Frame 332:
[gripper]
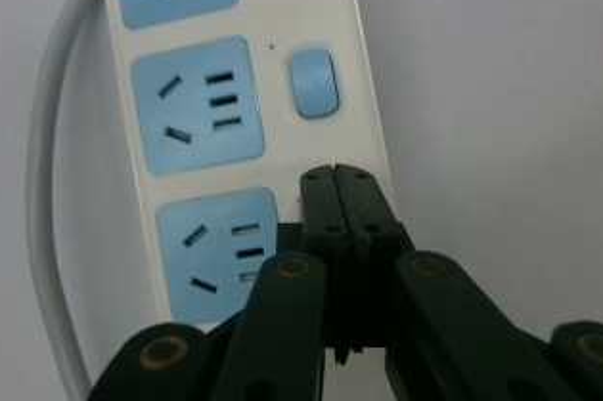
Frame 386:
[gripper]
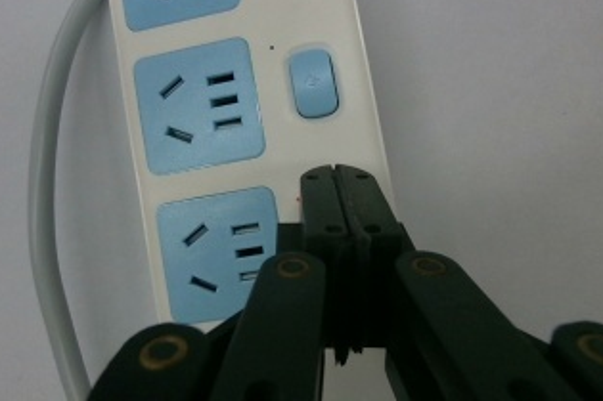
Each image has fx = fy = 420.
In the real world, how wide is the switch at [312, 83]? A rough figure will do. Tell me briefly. The width of the switch at [312, 83] is 1cm.
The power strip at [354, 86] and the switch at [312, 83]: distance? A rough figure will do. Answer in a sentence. The Euclidean distance from the power strip at [354, 86] to the switch at [312, 83] measures 1cm.
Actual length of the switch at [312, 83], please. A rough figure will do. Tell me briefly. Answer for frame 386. The longest side of the switch at [312, 83] is approximately 2cm.
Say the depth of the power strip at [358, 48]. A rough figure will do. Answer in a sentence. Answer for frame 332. The distance from the camera to the power strip at [358, 48] comes out to 11cm.
